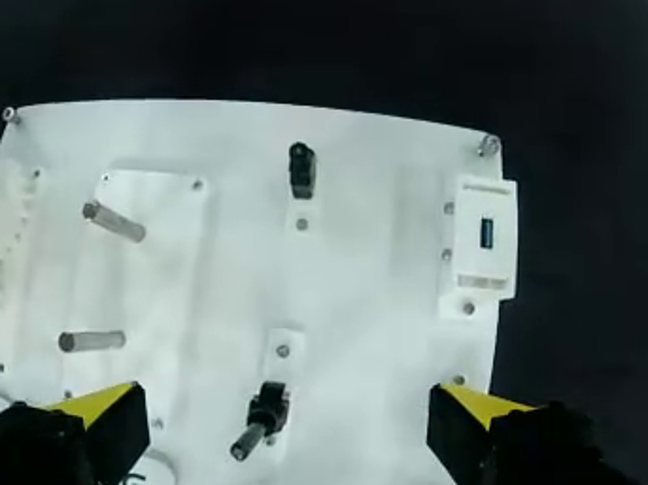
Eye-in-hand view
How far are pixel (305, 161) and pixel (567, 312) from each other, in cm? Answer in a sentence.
I'd say 14.3 cm.
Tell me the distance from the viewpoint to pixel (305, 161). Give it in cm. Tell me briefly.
Roughly 13.5 cm from the viewpoint.
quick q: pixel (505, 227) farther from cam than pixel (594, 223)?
no
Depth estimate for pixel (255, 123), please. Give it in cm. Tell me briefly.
Roughly 18.3 cm.
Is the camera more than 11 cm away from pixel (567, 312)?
yes
